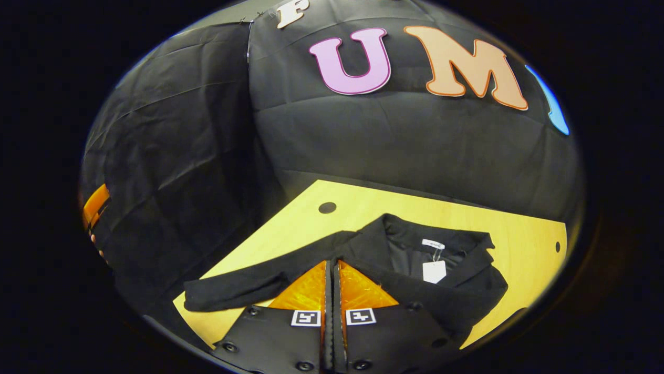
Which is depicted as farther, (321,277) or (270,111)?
(270,111)

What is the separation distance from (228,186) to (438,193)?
0.880 metres

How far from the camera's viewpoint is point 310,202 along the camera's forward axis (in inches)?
21.25

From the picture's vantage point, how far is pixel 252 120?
75.6cm

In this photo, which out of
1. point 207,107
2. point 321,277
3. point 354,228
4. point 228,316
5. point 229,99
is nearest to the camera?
point 321,277

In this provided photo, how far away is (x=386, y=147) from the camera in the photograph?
0.550 meters

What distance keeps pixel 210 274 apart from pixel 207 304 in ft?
0.388

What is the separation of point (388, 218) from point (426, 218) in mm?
109

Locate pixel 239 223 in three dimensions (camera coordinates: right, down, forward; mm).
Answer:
(-488, 208, 797)

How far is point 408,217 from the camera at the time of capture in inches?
16.00

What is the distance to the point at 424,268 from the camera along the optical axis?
0.866 ft

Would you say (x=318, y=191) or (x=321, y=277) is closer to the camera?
(x=321, y=277)

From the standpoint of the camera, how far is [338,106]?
55.4cm

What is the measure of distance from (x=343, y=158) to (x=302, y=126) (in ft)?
0.746

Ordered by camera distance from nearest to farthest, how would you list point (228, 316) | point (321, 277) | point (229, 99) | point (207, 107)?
point (321, 277) < point (228, 316) < point (207, 107) < point (229, 99)

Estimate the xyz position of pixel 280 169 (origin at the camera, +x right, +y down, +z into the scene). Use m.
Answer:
(-0.272, -0.111, 0.897)

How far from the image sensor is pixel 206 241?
0.637 metres

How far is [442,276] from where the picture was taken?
231 millimetres

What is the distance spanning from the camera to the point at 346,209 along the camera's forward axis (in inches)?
18.85

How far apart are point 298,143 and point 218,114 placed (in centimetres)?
41.9

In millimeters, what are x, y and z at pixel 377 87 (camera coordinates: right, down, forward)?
(142, -358, 446)

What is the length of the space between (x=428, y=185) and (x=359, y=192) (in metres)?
0.246

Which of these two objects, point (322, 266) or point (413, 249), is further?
point (413, 249)
